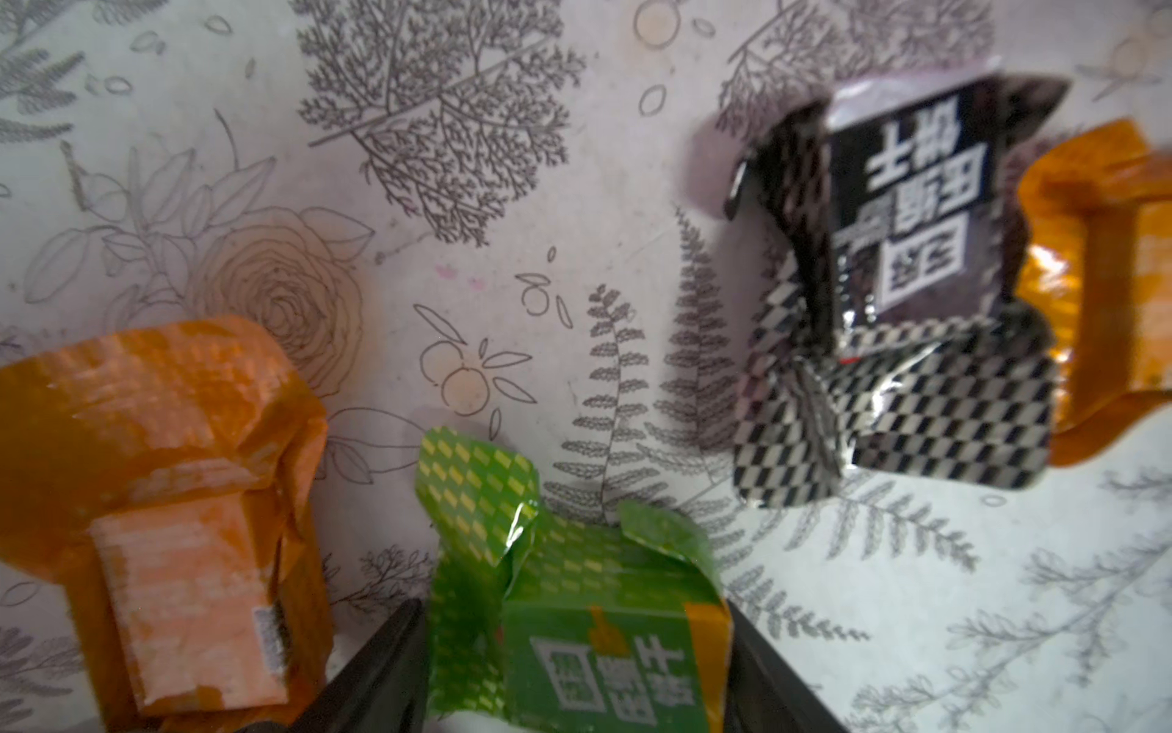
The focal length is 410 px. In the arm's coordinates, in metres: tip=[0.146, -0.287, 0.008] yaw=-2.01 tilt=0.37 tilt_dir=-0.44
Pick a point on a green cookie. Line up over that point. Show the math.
Green cookie: at (589, 570)
Spot straight below the gripper: (571, 612)
Gap right in the picture ≈ 0.003 m
Gap up in the picture ≈ 0.018 m
Picture right, in the arm's axes = (cos(yaw), sin(yaw)) = (cos(-2.01), sin(-2.01)) = (-0.425, -0.905)
Picture up, in the arm's axes = (-sin(yaw), cos(yaw)) = (0.905, -0.425)
Move = gap right × picture right + gap up × picture up = 0.003 × (-0.425, -0.905) + 0.018 × (0.905, -0.425) = (0.015, -0.010) m
New position = tip + move = (0.146, -0.287) + (0.015, -0.010) = (0.161, -0.297) m
Length of the move = √(0.015² + (-0.010)²) = 0.018 m
Lined up before moving (within 0.02 m)? 0.018 < 0.02, so yes
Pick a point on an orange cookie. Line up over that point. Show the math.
Orange cookie: at (158, 508)
Spot straight below the gripper: (571, 612)
Gap right in the picture ≈ -0.077 m
Gap up in the picture ≈ 0.030 m
Picture right, in the arm's axes = (cos(yaw), sin(yaw)) = (cos(-2.01), sin(-2.01)) = (-0.425, -0.905)
Picture up, in the arm's axes = (-sin(yaw), cos(yaw)) = (0.905, -0.425)
Move = gap right × picture right + gap up × picture up = -0.077 × (-0.425, -0.905) + 0.030 × (0.905, -0.425) = (0.060, 0.057) m
New position = tip + move = (0.146, -0.287) + (0.060, 0.057) = (0.206, -0.230) m
Length of the move = √(0.060² + 0.057²) = 0.083 m
Lined up before moving (within 0.02 m)? 0.083 ≥ 0.02, so no
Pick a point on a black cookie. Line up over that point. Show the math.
Black cookie: at (901, 284)
Spot straight below the gripper: (571, 612)
Gap right in the picture ≈ 0.058 m
Gap up in the picture ≈ 0.068 m
Picture right, in the arm's axes = (cos(yaw), sin(yaw)) = (cos(-2.01), sin(-2.01)) = (-0.425, -0.905)
Picture up, in the arm's axes = (-sin(yaw), cos(yaw)) = (0.905, -0.425)
Move = gap right × picture right + gap up × picture up = 0.058 × (-0.425, -0.905) + 0.068 × (0.905, -0.425) = (0.037, -0.081) m
New position = tip + move = (0.146, -0.287) + (0.037, -0.081) = (0.183, -0.368) m
Length of the move = √(0.037² + (-0.081)²) = 0.089 m
Lined up before moving (within 0.02 m)? 0.089 ≥ 0.02, so no
